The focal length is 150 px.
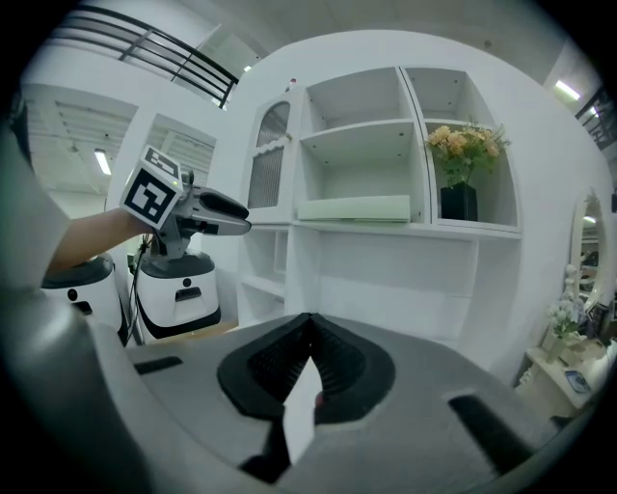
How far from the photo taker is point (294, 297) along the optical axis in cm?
53.2

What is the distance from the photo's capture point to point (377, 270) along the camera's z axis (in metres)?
0.583

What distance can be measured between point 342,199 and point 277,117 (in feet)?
1.731

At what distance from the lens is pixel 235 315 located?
1.055 meters

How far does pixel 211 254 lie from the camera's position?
48.70 inches

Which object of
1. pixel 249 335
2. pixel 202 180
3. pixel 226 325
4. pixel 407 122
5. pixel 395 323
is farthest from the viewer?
pixel 202 180

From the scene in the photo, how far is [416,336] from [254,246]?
2.805 ft

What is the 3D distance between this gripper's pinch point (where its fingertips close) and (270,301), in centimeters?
75.7

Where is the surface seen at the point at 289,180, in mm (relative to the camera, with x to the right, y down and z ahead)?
(-74, -213, 478)

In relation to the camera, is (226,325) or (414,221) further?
(226,325)

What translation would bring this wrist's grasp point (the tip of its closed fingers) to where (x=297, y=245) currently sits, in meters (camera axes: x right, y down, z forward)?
(-0.042, -0.042, 0.410)

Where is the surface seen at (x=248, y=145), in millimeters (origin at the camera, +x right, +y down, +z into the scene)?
(-306, -474, 600)

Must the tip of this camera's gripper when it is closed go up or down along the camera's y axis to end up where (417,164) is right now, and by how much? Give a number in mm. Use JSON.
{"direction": "up", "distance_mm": 279}

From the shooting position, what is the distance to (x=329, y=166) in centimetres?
66.0

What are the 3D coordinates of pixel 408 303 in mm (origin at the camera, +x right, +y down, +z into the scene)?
(407, 256, 518)

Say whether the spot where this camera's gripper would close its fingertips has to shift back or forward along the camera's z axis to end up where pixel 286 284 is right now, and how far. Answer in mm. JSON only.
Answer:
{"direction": "forward", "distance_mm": 390}

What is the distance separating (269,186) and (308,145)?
225 mm

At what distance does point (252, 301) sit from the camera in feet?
2.199

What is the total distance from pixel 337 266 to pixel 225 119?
84.19 inches

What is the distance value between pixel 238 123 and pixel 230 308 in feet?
5.781

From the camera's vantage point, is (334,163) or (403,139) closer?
(403,139)

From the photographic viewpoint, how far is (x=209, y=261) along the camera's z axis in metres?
0.886

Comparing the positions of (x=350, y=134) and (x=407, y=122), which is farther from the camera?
(x=350, y=134)

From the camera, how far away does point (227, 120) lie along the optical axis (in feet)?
4.234

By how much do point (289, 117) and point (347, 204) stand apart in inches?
18.31

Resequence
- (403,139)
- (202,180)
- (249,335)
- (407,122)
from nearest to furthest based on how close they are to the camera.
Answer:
(249,335) < (407,122) < (403,139) < (202,180)

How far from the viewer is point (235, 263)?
1.031 m
